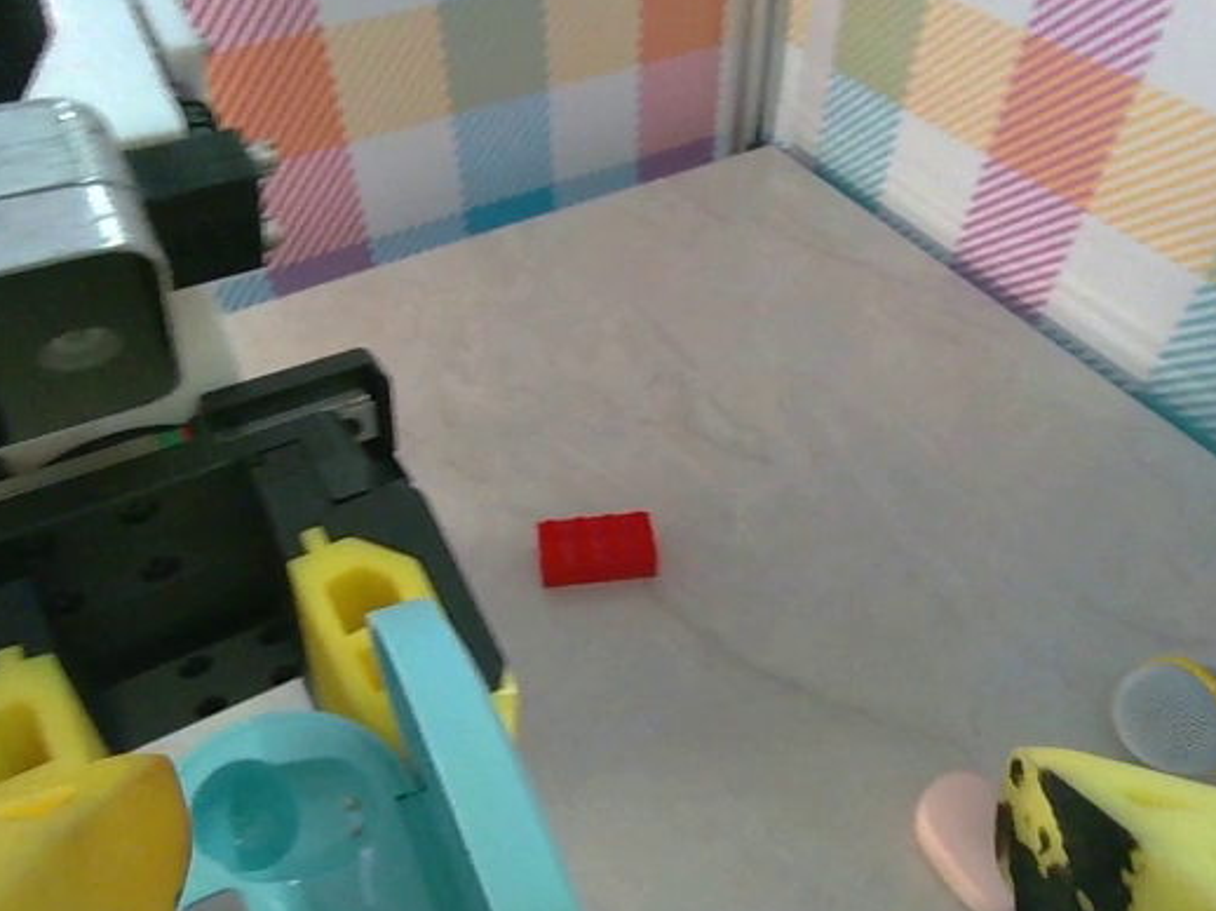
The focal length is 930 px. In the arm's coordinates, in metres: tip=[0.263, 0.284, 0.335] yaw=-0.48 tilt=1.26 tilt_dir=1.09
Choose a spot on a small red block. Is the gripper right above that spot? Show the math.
Small red block: at (583, 550)
Going straight down, the gripper lands at: (590, 830)
Error right in the picture ≈ 0.001 m
Error up in the picture ≈ 0.278 m
Picture right, in the arm's axes = (cos(yaw), sin(yaw)) = (cos(-0.48), sin(-0.48)) = (0.887, -0.462)
Picture up, in the arm's axes = (-sin(yaw), cos(yaw)) = (0.462, 0.887)
Move = error right × picture right + error up × picture up = 0.001 × (0.887, -0.462) + 0.278 × (0.462, 0.887) = (0.129, 0.246) m
Goal = tip + move = (0.263, 0.284) + (0.129, 0.246) = (0.392, 0.530) m
Length of the move = √(0.129² + 0.246²) = 0.278 m
Lined up (within 0.02 m)? 0.278 ≥ 0.02, so no
